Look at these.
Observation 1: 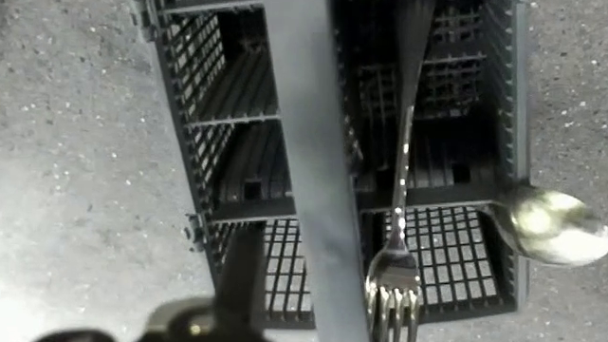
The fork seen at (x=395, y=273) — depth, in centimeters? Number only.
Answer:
29.2
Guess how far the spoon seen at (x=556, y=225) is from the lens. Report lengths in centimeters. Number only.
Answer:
27.9
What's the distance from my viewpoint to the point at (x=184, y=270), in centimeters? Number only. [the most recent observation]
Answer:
48.5
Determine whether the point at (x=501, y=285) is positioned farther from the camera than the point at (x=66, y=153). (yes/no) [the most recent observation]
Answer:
No.
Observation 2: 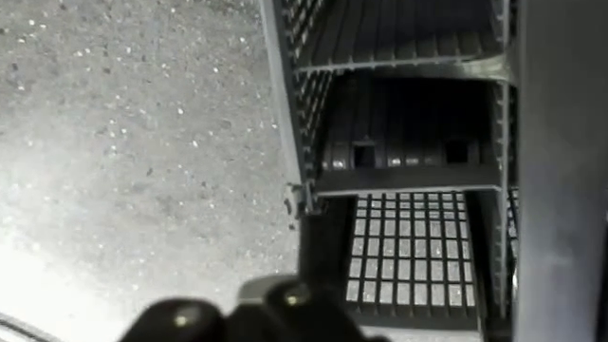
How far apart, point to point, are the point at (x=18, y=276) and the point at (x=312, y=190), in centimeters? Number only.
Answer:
28.5
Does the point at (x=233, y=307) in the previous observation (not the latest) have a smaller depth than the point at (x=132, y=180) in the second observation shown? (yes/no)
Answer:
Yes.
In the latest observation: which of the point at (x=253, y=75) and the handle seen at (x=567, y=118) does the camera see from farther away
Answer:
point at (x=253, y=75)
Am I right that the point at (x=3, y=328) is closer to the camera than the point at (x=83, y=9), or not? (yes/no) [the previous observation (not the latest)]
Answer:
No.
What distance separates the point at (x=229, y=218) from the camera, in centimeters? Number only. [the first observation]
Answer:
33.2
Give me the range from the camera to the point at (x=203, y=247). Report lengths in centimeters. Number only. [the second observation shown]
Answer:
42.9
